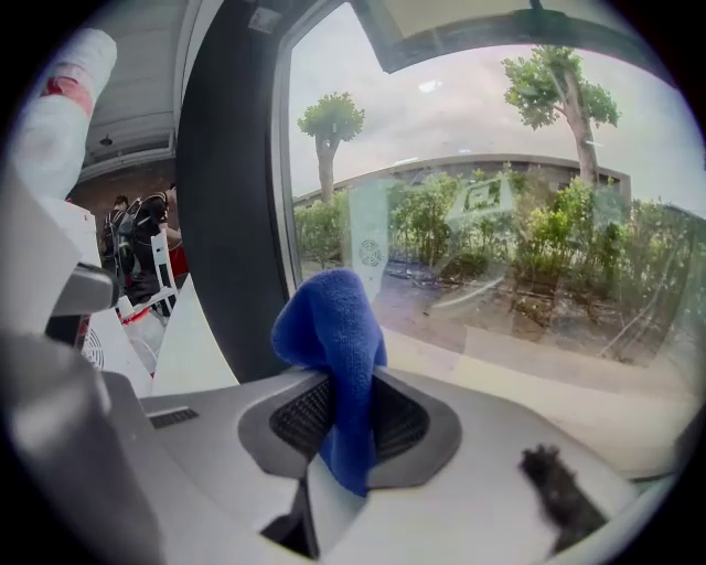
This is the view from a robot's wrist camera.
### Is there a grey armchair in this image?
No.

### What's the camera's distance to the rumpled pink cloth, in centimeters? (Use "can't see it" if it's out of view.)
can't see it

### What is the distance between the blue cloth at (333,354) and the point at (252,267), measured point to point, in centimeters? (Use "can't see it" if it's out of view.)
18 cm.

